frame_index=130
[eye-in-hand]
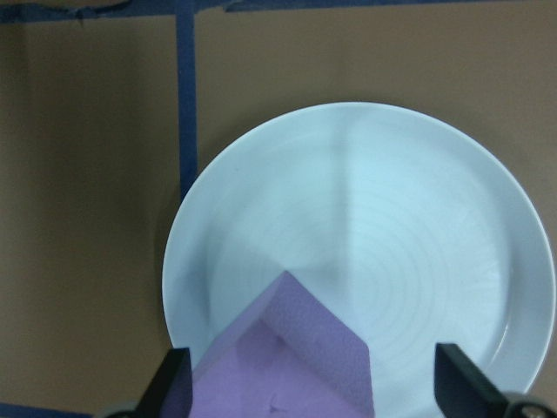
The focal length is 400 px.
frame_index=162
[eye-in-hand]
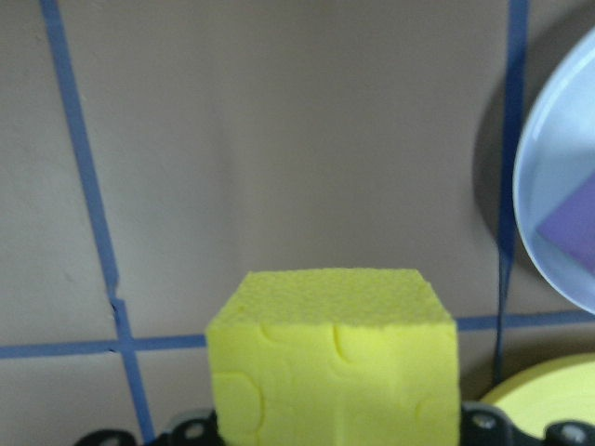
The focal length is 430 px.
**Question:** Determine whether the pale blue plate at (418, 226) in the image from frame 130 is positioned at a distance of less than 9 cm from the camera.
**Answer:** No.

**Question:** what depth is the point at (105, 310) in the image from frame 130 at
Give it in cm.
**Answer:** About 24.1 cm.

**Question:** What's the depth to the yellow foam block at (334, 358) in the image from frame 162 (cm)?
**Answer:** About 9.6 cm.

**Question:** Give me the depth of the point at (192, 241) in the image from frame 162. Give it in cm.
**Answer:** About 26.4 cm.

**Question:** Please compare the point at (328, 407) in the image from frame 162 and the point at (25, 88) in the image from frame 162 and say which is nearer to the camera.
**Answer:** The point at (328, 407) in the image from frame 162.

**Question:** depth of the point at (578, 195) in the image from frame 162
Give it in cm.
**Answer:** About 24.2 cm.

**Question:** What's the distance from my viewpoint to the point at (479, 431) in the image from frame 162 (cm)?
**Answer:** About 10.5 cm.

